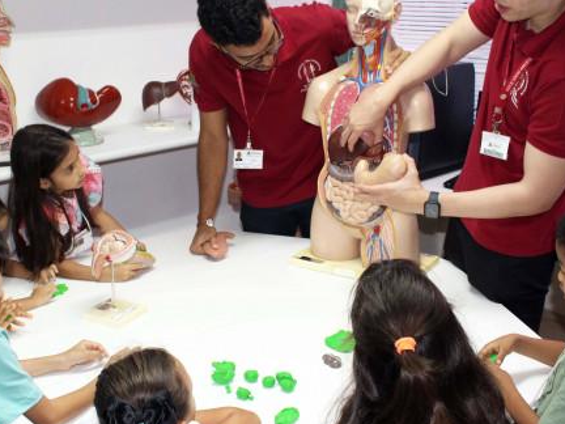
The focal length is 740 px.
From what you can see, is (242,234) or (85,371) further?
(242,234)

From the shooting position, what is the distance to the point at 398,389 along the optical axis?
48.1 inches

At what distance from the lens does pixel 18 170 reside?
2.20 m

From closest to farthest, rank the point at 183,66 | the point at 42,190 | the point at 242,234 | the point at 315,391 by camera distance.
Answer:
1. the point at 315,391
2. the point at 42,190
3. the point at 242,234
4. the point at 183,66

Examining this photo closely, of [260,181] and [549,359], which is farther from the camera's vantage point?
[260,181]

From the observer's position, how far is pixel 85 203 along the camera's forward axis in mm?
2421

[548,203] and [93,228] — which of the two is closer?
[548,203]

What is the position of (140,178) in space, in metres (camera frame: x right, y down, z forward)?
(-0.68, -0.16, 3.48)

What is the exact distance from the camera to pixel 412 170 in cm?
195

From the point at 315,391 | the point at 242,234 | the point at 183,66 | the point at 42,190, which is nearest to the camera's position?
the point at 315,391

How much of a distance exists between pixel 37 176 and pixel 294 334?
3.07 feet

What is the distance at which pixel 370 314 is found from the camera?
126 cm

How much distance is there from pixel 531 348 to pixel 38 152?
1.46 metres

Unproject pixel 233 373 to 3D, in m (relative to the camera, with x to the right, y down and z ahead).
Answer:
(-0.11, 0.36, 1.66)

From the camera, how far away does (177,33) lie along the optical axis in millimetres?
3434

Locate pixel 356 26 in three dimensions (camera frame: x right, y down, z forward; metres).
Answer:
(0.20, -0.50, 2.01)

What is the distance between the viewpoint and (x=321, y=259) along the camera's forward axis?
2.29 meters

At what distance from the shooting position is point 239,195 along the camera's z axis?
2.85m

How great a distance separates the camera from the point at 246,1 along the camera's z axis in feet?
6.71

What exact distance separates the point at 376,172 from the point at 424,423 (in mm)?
879

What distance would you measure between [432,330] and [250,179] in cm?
145

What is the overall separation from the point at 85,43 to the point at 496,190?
195 centimetres

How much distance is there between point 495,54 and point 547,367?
2.64 feet
